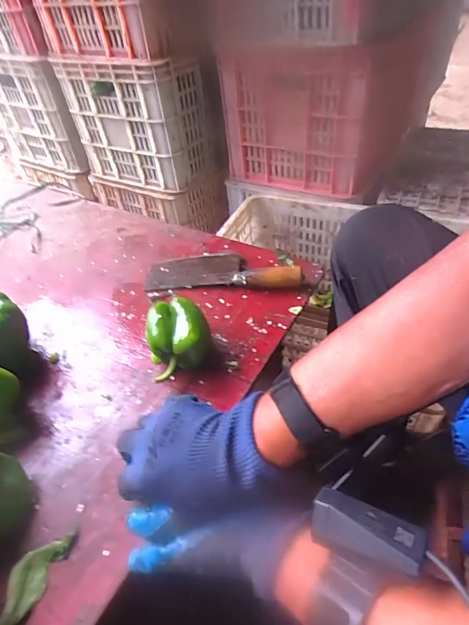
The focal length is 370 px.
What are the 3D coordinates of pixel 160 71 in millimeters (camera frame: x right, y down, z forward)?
(-144, -468, 727)

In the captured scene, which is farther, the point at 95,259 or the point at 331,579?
the point at 95,259

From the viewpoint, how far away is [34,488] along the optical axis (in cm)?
38.1

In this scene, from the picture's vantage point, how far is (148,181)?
0.934 metres

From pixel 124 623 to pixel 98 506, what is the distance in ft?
1.253

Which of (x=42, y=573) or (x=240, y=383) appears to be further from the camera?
(x=240, y=383)

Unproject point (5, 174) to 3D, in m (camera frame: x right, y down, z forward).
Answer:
(-1.069, -0.646, 1.745)

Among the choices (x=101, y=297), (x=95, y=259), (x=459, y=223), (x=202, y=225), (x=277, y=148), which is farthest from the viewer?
(x=202, y=225)

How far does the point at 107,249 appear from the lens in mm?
673

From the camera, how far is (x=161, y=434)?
31.4 centimetres

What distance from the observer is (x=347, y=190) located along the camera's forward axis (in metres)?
0.844

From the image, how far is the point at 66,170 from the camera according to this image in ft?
3.481

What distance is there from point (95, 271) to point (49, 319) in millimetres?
114

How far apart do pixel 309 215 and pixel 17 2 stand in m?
0.774

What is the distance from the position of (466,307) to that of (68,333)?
0.486 m

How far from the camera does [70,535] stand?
346 mm

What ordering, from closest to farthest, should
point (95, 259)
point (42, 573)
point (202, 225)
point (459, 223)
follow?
1. point (42, 573)
2. point (95, 259)
3. point (459, 223)
4. point (202, 225)

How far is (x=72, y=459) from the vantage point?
0.400m

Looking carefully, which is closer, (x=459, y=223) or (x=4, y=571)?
(x=4, y=571)

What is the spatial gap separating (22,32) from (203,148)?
44.7cm

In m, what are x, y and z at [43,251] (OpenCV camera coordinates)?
(-0.343, -0.110, 0.672)

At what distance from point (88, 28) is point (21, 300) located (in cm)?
55.6

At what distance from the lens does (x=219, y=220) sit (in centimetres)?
108.4
